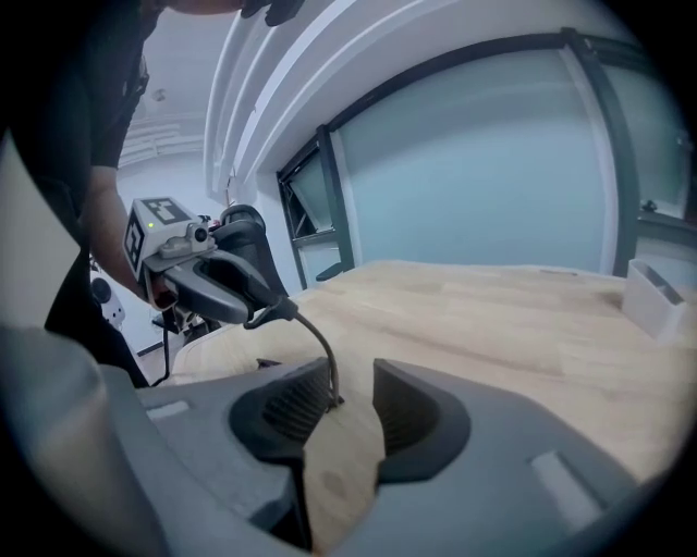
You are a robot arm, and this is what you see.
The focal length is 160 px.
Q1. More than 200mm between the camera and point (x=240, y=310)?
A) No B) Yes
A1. A

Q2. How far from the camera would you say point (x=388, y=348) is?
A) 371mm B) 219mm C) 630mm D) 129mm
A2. B

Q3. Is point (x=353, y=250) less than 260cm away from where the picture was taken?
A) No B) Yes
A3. B

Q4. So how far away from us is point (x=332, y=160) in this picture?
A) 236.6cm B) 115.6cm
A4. B

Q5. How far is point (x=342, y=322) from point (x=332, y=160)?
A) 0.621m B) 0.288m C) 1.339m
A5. C

